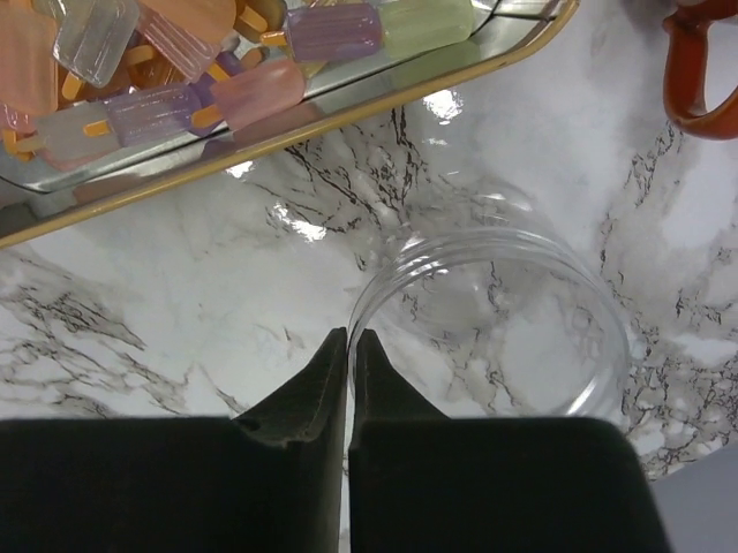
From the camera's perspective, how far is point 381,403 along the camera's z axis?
86 millimetres

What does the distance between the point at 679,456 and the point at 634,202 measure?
0.192m

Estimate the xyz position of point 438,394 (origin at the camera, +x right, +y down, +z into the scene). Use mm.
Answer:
(34, 60, 233)

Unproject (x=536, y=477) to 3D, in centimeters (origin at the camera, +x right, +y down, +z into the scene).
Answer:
(1.2, 1.4, 3.2)

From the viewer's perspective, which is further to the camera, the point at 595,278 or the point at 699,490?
the point at 699,490

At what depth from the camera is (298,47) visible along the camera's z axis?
0.132 meters

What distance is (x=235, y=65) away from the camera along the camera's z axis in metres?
0.133

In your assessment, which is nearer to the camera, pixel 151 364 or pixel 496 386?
pixel 151 364

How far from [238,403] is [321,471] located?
6.54 inches

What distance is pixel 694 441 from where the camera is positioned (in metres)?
0.272

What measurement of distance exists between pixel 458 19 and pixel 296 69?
0.166 ft

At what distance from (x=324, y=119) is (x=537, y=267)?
0.125 meters

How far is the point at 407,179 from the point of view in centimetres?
17.1

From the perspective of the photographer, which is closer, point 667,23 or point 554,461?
point 554,461

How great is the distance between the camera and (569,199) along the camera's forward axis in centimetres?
18.1

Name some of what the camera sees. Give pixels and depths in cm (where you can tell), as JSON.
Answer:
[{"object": "clear round jar", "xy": [496, 334]}, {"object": "dark red mug", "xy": [698, 69], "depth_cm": 13.2}]

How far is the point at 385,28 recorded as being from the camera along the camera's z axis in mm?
133

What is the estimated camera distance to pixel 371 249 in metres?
0.186
